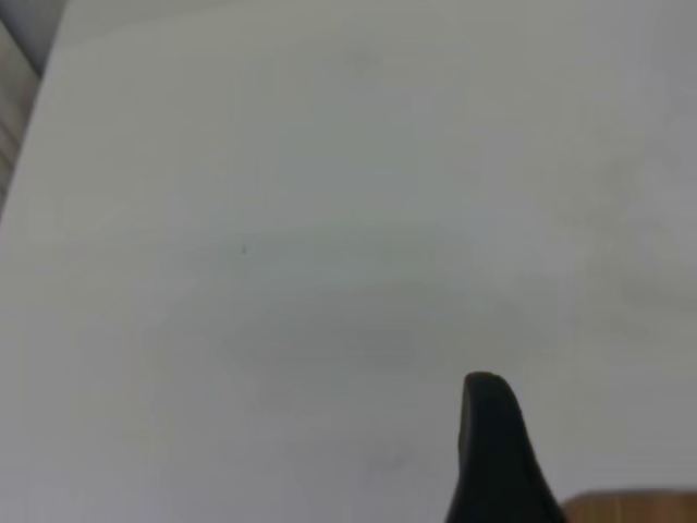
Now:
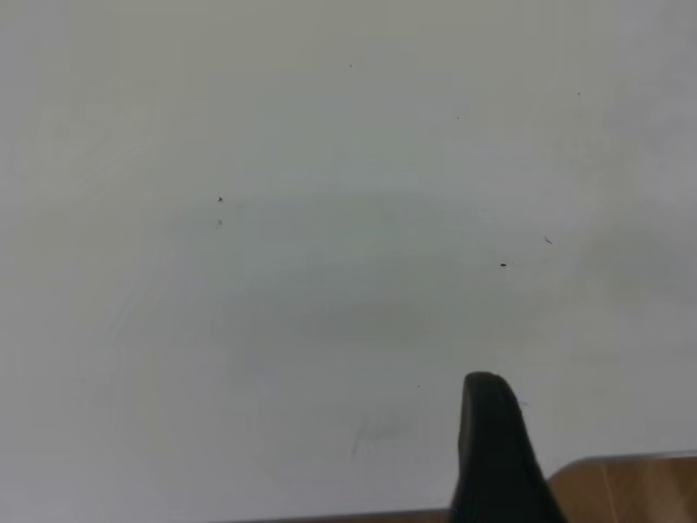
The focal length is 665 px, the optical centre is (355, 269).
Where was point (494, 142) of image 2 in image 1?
[498, 196]
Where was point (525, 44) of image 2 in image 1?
[526, 105]
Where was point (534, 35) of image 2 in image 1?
[534, 97]
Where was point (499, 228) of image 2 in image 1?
[503, 276]
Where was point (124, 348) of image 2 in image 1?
[156, 389]
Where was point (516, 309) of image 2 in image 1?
[520, 353]
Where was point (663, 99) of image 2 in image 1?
[656, 156]
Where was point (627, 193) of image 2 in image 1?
[623, 244]
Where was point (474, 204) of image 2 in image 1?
[480, 254]
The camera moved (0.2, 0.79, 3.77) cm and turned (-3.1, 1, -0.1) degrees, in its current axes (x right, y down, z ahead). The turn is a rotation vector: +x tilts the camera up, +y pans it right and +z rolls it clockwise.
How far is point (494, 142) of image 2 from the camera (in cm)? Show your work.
Same point in image 1: (498, 196)
Lens distortion: small
Corrected for the turn = (498, 196) rotated by (3.1, -1, 0.1) degrees = (487, 160)
Disparity in y = 160 - 142 = 18 px
Pixels from centre = 160 - 269 = -109 px
Depth = (focal length * move down - pixels from centre * move ahead) / disparity = (665 * 0.79 - (-109) * 3.77) / 18 = (525.35 - (-410.93)) / 18 = 936.28 / 18 = 52.0 cm
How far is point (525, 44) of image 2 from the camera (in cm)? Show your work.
Same point in image 1: (526, 105)
Lens distortion: small
Corrected for the turn = (526, 105) rotated by (3.1, -1, 0.1) degrees = (516, 67)
Disparity in y = 67 - 44 = 23 px
Pixels from centre = 67 - 269 = -202 px
Depth = (focal length * move down - pixels from centre * move ahead) / disparity = (665 * 0.79 - (-202) * 3.77) / 23 = (525.35 - (-761.54)) / 23 = 1286.89 / 23 = 56.0 cm
